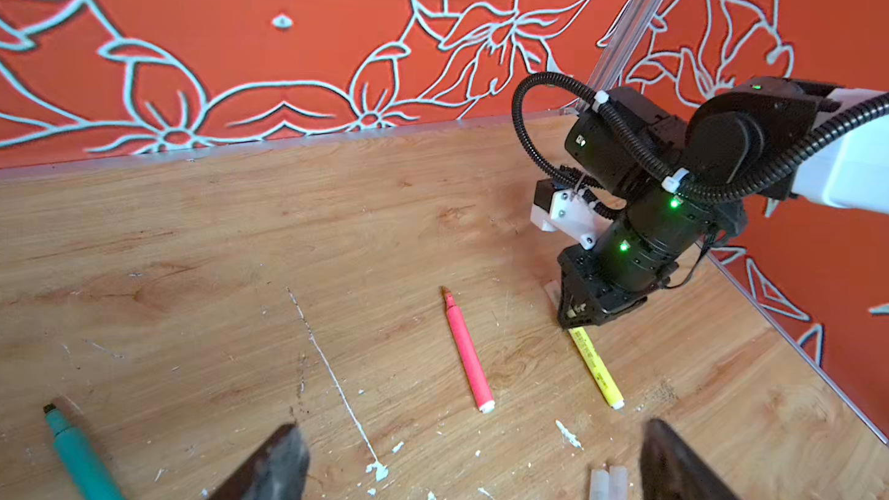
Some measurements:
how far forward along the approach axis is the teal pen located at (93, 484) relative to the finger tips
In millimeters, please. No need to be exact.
103 mm
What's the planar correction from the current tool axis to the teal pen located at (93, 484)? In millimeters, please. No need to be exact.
236 mm to the left / 177 mm down
